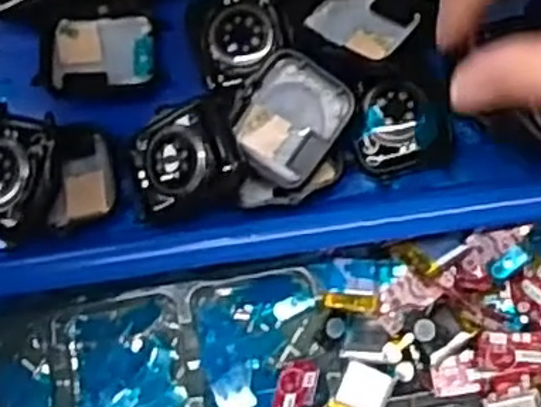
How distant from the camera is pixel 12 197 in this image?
300 mm

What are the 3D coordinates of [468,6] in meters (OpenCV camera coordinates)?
(0.053, -0.052, 0.226)

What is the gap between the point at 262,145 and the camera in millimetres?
303

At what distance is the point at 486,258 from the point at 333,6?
105 mm

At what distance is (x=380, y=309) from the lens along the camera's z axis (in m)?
0.298

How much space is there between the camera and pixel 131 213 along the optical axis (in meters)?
0.308

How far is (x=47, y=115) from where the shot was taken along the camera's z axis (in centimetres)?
30.2

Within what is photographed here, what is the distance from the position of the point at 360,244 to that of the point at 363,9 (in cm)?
8.5

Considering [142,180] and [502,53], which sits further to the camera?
[142,180]

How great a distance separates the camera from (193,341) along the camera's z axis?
12.38 inches

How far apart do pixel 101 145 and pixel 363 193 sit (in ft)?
0.314

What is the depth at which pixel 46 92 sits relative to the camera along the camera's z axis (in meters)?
0.312

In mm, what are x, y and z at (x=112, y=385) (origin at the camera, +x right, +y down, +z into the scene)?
(-58, 66, 317)

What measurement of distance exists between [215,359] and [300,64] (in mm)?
110

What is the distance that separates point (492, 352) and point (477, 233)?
0.137ft

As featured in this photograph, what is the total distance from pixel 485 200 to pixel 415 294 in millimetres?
43

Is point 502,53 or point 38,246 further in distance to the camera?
point 38,246

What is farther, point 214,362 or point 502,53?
point 214,362

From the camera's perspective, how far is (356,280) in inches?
11.68

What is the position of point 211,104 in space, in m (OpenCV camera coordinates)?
(-0.020, -0.034, 0.293)

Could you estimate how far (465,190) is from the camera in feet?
1.000
